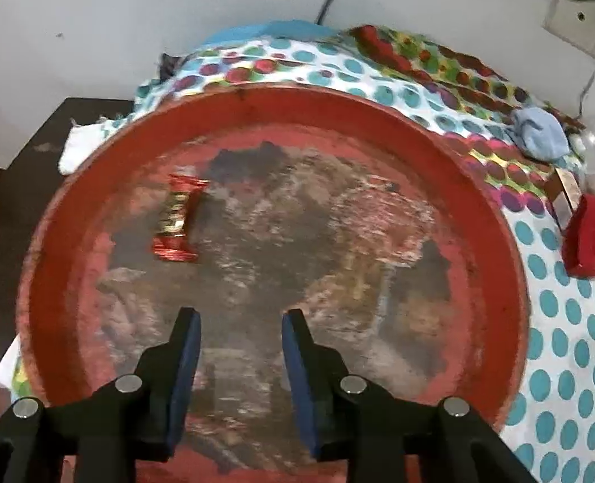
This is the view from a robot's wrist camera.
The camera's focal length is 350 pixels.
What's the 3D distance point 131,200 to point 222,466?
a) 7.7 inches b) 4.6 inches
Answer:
a
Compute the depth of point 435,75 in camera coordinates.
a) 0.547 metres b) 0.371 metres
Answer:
b
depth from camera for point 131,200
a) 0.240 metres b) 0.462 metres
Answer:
a
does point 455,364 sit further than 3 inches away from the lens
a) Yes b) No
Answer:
a
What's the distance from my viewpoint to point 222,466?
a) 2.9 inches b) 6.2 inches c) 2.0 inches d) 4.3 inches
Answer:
b
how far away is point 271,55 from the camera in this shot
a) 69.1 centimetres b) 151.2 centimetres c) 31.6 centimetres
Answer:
c
